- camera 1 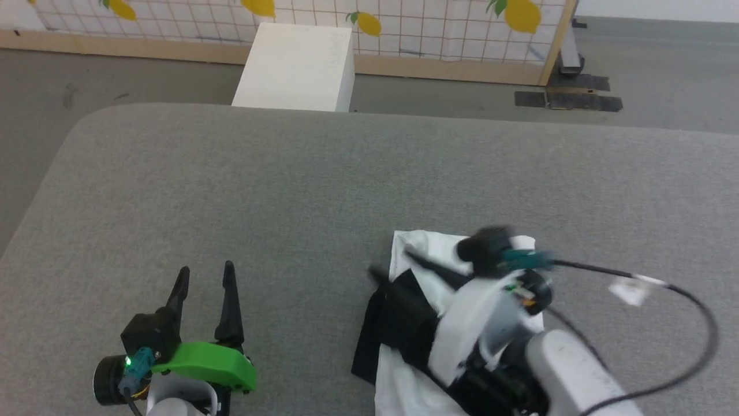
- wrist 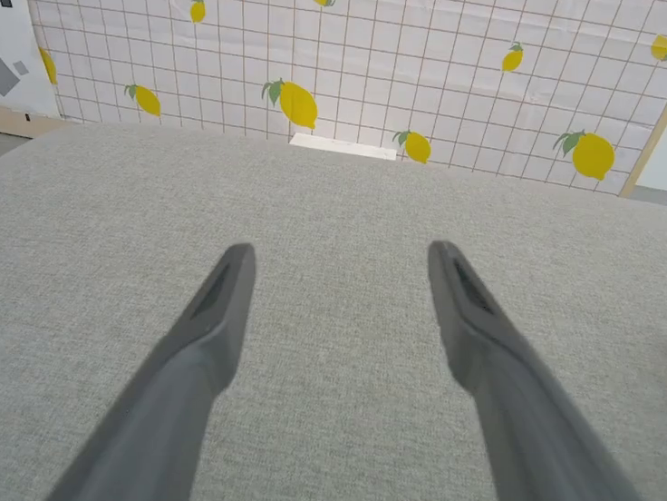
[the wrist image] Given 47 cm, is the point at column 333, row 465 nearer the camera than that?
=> Yes.
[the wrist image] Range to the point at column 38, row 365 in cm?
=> Around 21.3 cm.
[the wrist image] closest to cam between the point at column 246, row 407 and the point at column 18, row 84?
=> The point at column 246, row 407.
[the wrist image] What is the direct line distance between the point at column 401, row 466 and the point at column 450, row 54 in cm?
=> Around 78.7 cm.
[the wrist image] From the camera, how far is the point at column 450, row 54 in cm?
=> Around 80.6 cm.
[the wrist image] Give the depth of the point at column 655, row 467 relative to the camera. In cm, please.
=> Around 19.7 cm.
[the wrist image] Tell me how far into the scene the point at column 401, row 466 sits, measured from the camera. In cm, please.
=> Around 19.0 cm.
